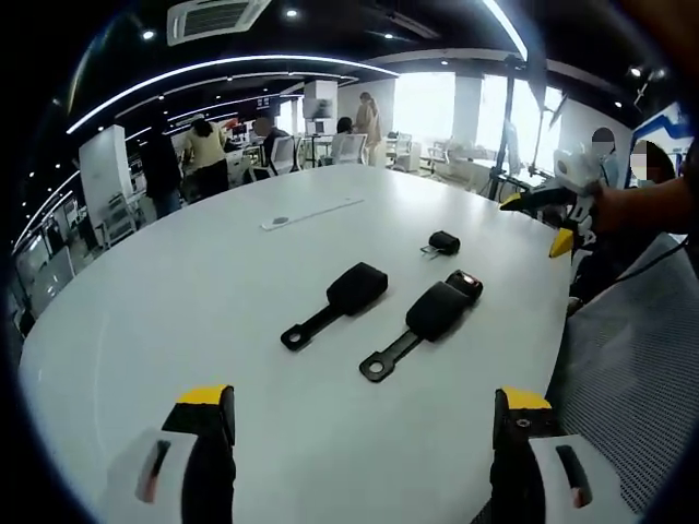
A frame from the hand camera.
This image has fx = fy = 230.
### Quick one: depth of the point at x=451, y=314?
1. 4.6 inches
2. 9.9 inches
2. 9.9 inches

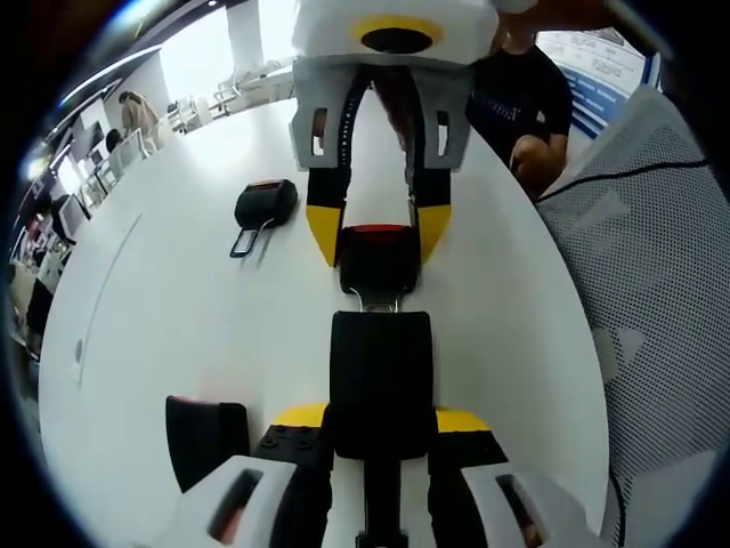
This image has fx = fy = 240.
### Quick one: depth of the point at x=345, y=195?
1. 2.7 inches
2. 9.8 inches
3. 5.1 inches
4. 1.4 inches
3. 5.1 inches

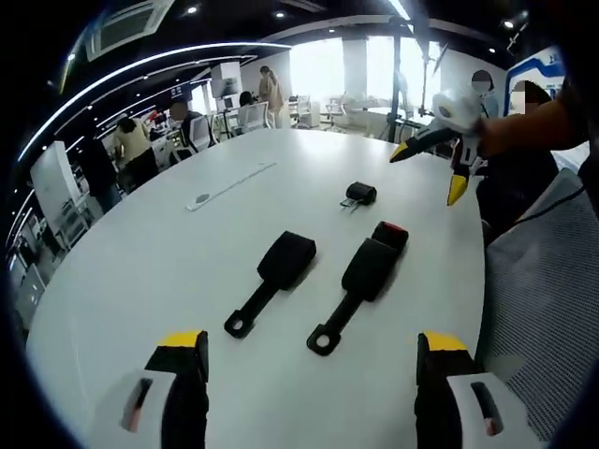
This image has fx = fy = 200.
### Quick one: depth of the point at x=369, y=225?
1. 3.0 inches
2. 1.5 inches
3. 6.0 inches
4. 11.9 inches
4. 11.9 inches

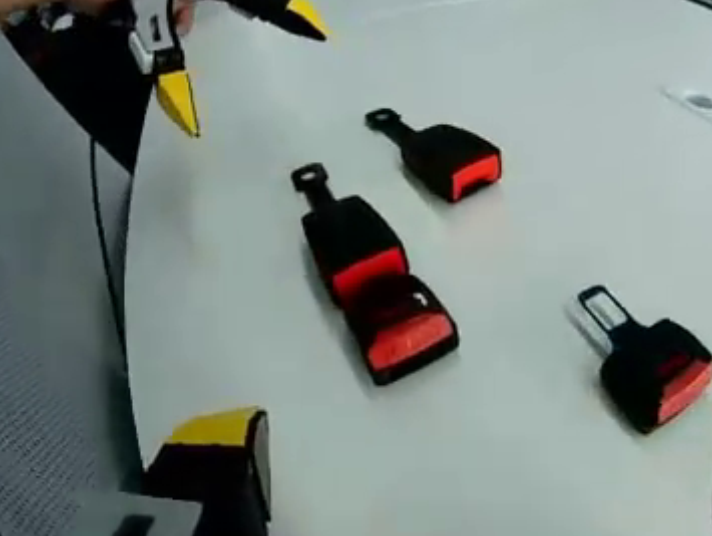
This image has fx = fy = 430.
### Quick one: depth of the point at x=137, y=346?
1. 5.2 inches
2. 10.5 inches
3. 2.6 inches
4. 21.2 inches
2. 10.5 inches

